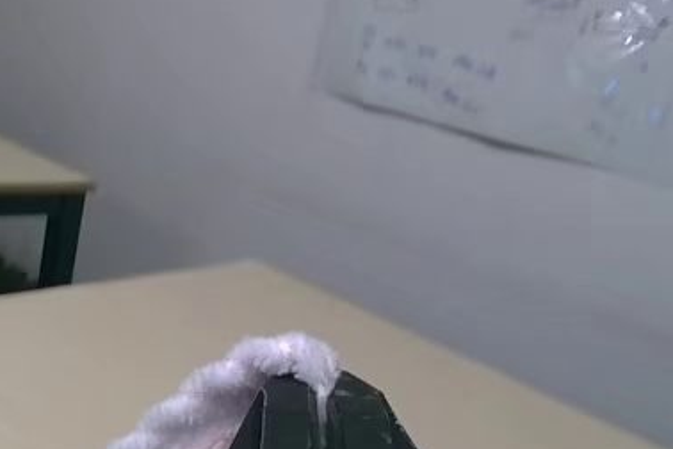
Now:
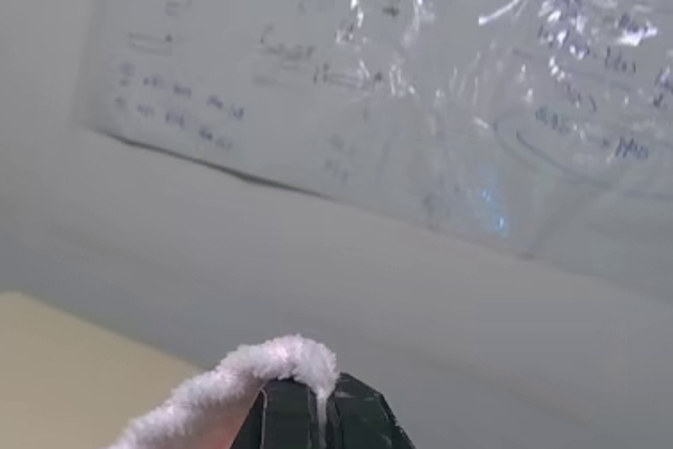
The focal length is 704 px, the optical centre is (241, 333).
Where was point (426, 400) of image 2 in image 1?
out of view
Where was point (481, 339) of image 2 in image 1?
out of view
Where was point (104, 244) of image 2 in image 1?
[336, 213]
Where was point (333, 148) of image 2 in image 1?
[600, 108]
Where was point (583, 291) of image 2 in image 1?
out of view
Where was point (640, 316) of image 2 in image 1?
out of view
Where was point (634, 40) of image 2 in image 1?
out of view
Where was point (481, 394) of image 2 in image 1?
out of view
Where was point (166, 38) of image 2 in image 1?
out of view
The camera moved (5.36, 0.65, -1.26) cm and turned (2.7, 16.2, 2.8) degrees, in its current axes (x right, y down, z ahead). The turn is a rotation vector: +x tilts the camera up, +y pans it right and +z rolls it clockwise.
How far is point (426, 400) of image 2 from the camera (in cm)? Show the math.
In image 1: out of view, so can't triangulate
Depth by eye ≈ 120.8 cm
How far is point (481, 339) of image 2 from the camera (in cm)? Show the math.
In image 1: out of view, so can't triangulate
Depth by eye ≈ 116.5 cm
